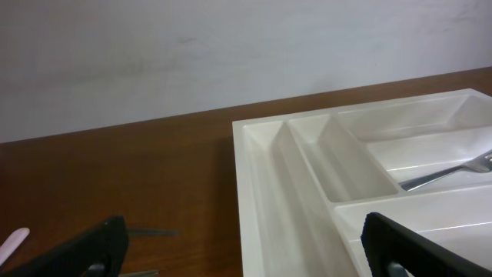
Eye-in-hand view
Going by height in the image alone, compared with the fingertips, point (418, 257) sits lower.
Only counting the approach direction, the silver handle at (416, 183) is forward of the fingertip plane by 19.8 centimeters.
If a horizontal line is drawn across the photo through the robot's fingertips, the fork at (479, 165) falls above it.
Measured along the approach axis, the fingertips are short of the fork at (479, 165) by 22.0 centimeters.
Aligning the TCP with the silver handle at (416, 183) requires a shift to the right.
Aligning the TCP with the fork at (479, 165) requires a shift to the right.
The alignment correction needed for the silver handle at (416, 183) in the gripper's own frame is 22.4 centimeters to the right and 12.4 centimeters down.
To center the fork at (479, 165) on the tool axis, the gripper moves 32.1 centimeters to the right and 11.1 centimeters down.
